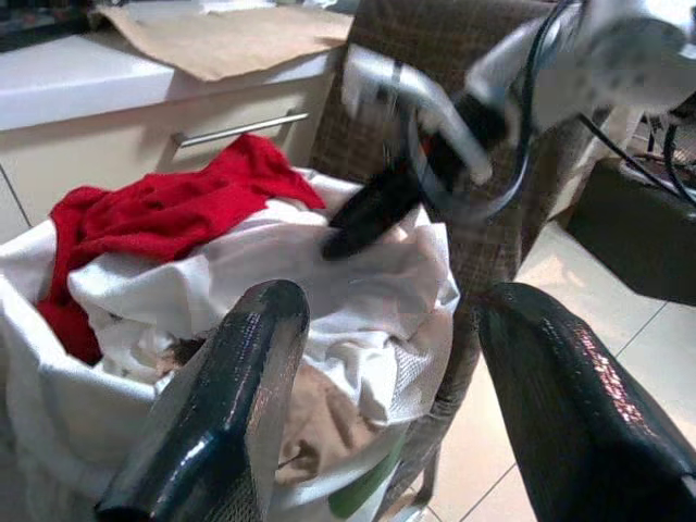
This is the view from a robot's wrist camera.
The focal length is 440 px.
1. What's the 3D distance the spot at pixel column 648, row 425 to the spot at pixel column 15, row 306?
39.2 centimetres.
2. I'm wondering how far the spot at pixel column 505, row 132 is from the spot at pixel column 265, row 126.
45.4 centimetres.
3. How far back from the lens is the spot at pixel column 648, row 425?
5.8 centimetres.
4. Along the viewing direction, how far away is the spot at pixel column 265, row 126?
67.3 centimetres.
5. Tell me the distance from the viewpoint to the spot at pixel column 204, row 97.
60.1 centimetres.
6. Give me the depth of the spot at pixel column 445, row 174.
32.2 centimetres.
